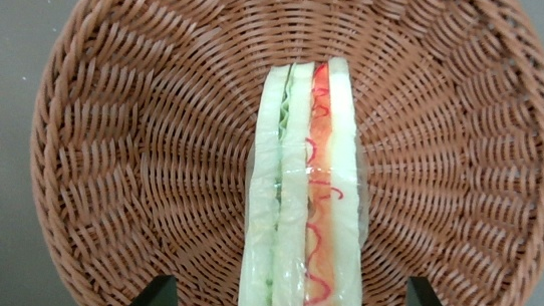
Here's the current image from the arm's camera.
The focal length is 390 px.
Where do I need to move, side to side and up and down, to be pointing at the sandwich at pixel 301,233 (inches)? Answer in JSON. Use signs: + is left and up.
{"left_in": -0.1, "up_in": 0.9}
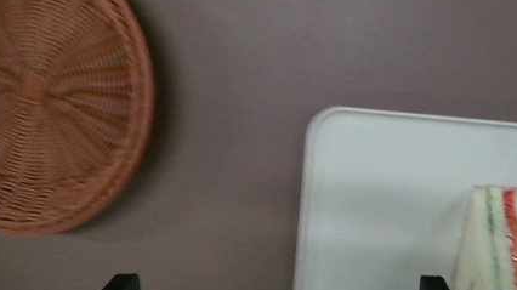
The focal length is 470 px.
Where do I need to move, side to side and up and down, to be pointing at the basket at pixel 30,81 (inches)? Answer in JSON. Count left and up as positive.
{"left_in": 11.3, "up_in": 1.9}
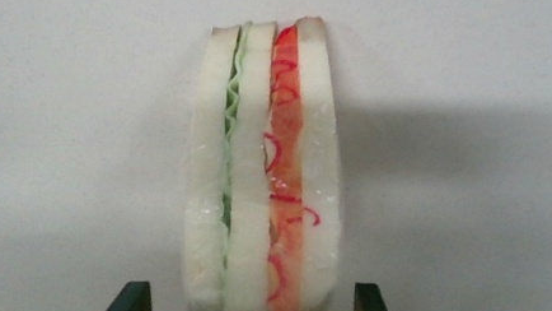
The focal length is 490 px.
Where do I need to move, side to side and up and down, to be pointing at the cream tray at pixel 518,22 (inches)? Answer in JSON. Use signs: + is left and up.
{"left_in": -4.2, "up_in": 3.7}
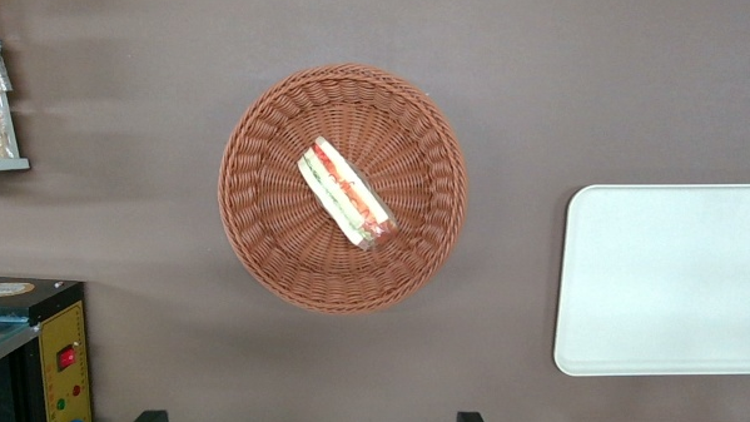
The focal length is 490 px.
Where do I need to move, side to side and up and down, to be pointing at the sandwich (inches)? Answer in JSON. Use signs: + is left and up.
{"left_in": -0.3, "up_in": 2.6}
